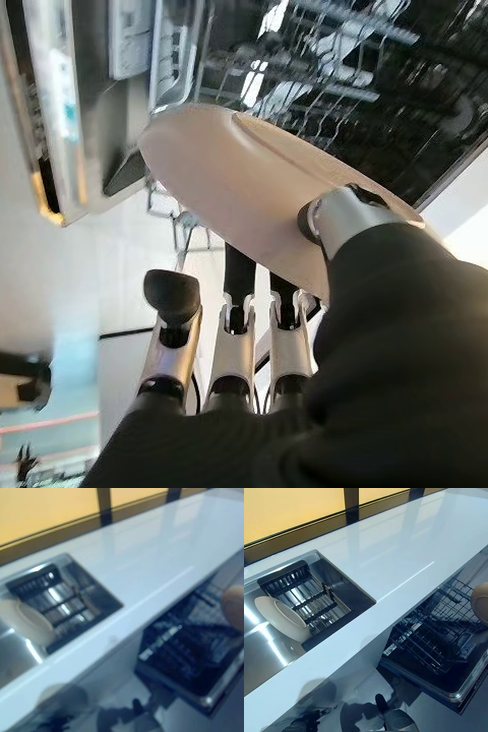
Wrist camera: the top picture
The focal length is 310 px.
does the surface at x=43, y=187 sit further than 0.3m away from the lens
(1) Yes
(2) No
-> (1)
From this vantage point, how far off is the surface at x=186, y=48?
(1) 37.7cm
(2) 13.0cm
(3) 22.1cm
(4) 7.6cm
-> (1)
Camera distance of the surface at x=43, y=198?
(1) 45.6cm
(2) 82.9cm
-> (1)
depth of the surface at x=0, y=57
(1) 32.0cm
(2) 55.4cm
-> (1)
